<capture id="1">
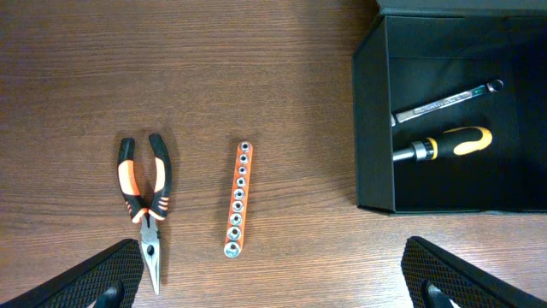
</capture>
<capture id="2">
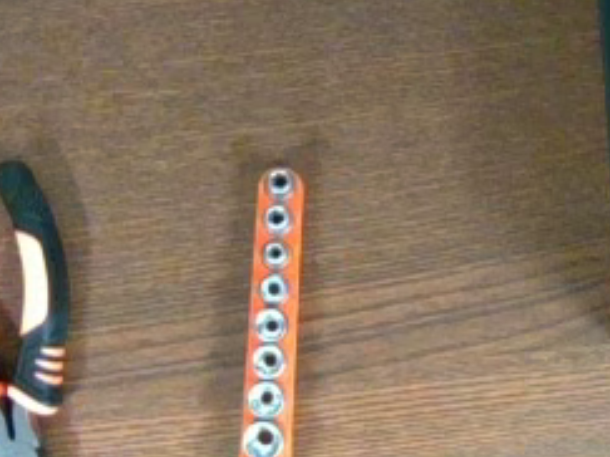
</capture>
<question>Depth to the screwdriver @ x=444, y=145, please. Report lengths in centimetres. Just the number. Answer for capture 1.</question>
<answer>29.4</answer>
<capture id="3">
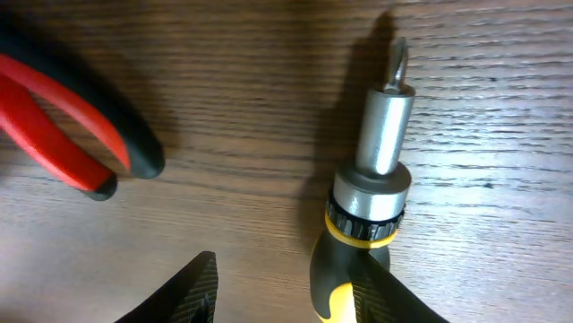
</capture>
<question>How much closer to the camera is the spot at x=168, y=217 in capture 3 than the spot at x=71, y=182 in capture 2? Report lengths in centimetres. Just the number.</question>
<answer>16.9</answer>
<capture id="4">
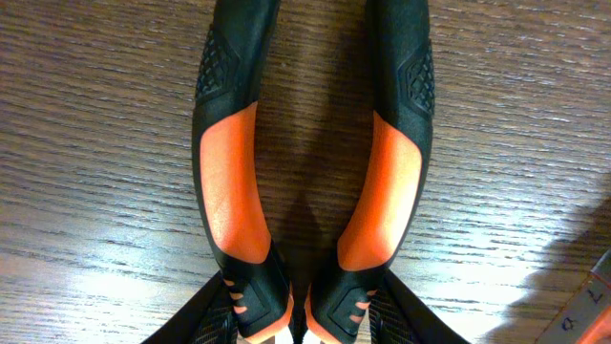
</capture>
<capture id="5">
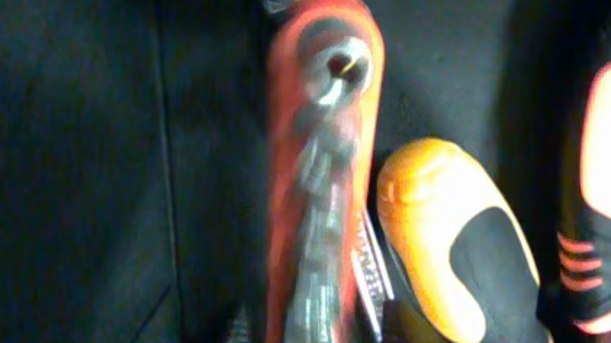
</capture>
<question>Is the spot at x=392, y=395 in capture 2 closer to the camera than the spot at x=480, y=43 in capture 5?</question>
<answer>Nope.</answer>
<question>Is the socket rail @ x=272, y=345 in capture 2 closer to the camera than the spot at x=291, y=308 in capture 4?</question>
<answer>Nope.</answer>
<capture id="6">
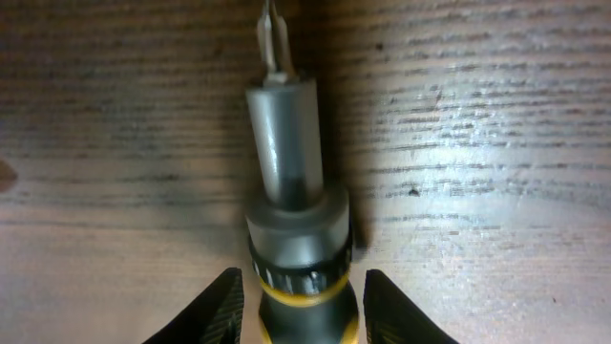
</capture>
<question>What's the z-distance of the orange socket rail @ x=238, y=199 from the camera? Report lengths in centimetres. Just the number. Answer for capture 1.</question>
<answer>28.8</answer>
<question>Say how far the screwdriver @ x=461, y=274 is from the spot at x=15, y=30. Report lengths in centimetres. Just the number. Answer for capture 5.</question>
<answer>12.3</answer>
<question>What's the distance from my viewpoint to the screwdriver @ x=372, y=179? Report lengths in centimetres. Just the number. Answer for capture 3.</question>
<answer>8.4</answer>
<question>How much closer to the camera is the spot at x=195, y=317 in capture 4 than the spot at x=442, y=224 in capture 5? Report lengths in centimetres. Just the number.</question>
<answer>3.4</answer>
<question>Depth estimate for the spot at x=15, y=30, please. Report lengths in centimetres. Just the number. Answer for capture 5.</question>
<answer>11.9</answer>
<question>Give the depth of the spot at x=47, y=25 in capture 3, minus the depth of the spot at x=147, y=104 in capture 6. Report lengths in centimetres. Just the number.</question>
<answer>2.4</answer>
